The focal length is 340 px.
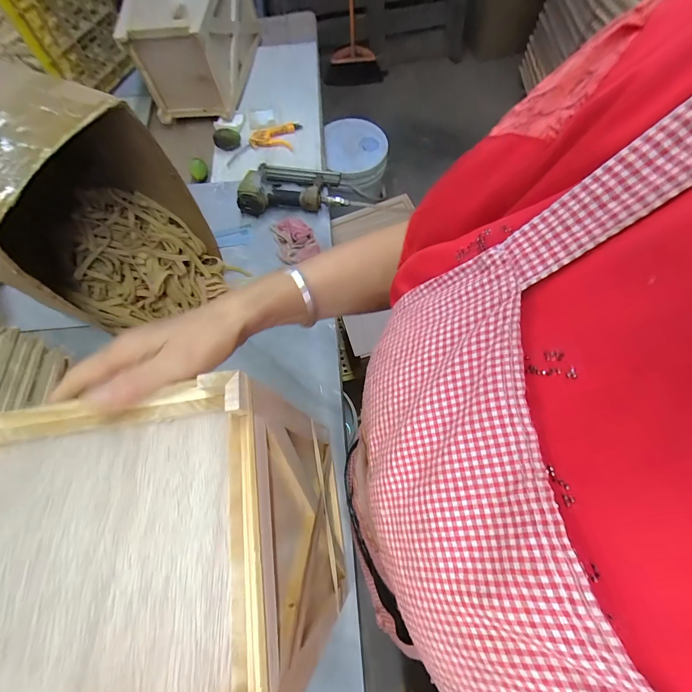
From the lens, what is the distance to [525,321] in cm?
16.6

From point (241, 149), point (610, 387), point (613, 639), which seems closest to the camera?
point (613, 639)

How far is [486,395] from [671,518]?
0.075 meters

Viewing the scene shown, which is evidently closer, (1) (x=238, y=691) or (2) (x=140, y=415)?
(1) (x=238, y=691)

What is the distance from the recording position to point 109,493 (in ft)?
0.760

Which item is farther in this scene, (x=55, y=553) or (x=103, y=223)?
(x=103, y=223)

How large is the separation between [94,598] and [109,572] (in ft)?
0.050

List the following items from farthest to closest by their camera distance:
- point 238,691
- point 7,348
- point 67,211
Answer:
point 67,211, point 7,348, point 238,691

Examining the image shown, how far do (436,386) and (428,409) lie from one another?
1.4 centimetres

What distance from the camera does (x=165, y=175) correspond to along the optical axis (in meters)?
0.581

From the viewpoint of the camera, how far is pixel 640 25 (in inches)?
6.73

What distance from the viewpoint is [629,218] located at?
5.90 inches

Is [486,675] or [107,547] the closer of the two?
[486,675]

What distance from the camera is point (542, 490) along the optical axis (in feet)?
0.460

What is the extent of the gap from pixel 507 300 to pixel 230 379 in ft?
0.564

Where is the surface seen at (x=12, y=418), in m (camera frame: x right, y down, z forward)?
(-0.234, 0.051, 0.240)

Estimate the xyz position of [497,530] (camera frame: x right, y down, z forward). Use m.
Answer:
(0.066, 0.081, 0.150)

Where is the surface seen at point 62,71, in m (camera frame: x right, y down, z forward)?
(-0.739, -0.713, 0.893)

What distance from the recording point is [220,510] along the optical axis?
0.740 feet

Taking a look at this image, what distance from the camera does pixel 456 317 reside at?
0.199 meters

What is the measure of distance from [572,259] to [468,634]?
175mm

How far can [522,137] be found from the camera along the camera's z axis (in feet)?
0.703

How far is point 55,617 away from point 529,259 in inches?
13.50
